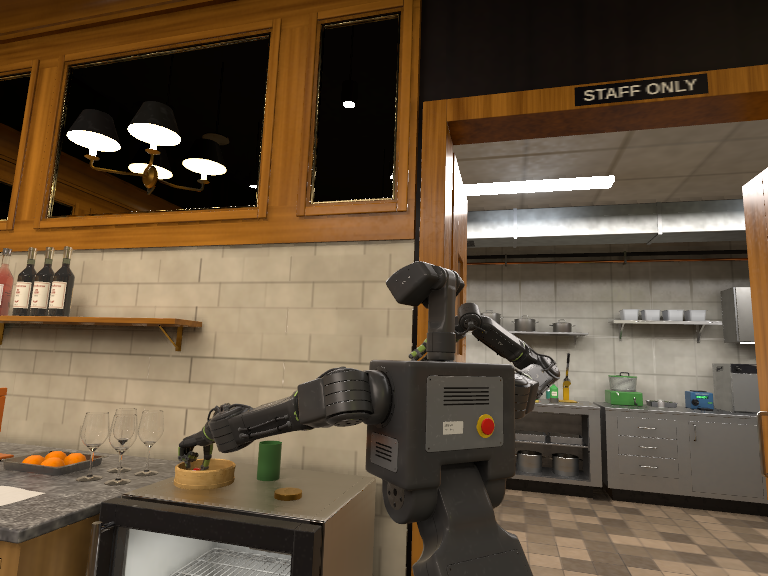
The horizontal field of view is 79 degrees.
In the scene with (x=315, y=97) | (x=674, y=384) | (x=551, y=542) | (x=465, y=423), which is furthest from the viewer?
(x=674, y=384)

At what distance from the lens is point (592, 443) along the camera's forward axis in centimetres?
447.8

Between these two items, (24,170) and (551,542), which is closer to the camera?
(24,170)

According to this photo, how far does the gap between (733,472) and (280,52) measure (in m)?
4.934

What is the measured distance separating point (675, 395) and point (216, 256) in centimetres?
505.3

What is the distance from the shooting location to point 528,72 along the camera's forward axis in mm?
1687

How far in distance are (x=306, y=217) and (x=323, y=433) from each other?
80.5cm

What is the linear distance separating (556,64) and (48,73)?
2353 mm

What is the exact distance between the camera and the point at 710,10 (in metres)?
1.557

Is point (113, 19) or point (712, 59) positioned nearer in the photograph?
point (712, 59)

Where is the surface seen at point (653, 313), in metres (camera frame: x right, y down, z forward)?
(2.847, 0.269, 4.927)

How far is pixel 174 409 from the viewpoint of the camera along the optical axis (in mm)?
1833

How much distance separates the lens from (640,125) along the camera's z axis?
5.544ft

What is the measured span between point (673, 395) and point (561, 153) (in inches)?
130.69

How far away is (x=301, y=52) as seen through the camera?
1917 mm

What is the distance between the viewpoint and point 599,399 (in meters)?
5.160

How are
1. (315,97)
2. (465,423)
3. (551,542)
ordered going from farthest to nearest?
1. (551,542)
2. (315,97)
3. (465,423)

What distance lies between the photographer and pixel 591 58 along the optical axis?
5.366 feet

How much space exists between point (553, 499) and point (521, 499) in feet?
1.044

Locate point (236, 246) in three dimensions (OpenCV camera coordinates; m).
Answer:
(-0.592, -0.167, 1.873)

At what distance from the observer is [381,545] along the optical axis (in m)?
1.552

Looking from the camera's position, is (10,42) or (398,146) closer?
(398,146)

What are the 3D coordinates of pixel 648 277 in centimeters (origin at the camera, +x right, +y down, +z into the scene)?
(296.1, -11.8, 522.0)
